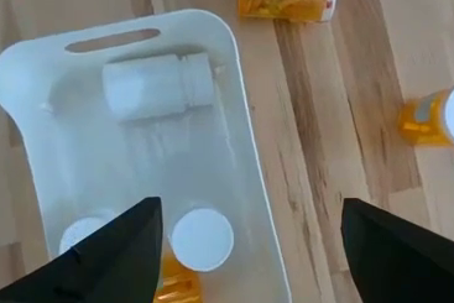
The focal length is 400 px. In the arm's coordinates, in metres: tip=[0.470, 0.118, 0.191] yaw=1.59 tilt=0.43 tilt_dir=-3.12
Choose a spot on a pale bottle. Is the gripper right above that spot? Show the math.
Pale bottle: at (154, 84)
Going straight down, the gripper lands at: (233, 186)
Error right in the image ≈ -0.056 m
Error up in the image ≈ 0.070 m
Image right, in the arm's axes = (cos(yaw), sin(yaw)) = (cos(1.59), sin(1.59)) = (-0.019, 1.000)
Image up, in the arm's axes = (-sin(yaw), cos(yaw)) = (-1.000, -0.019)
Move = error right × image right + error up × image up = -0.056 × (-0.019, 1.000) + 0.070 × (-1.000, -0.019) = (-0.069, -0.057) m
New position = tip + move = (0.470, 0.118) + (-0.069, -0.057) = (0.401, 0.061) m
Length of the move = √((-0.069)² + (-0.057)²) = 0.089 m
Lined up (within 0.02 m)? 0.089 ≥ 0.02, so no
